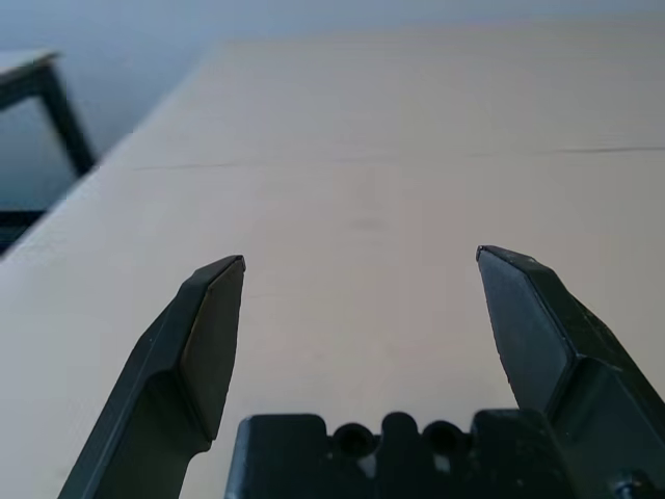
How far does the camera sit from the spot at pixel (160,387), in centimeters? 7.7 cm
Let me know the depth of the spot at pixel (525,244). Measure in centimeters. 27.1 cm
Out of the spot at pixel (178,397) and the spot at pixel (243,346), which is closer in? The spot at pixel (178,397)
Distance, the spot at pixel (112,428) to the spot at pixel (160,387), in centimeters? 1.2 cm
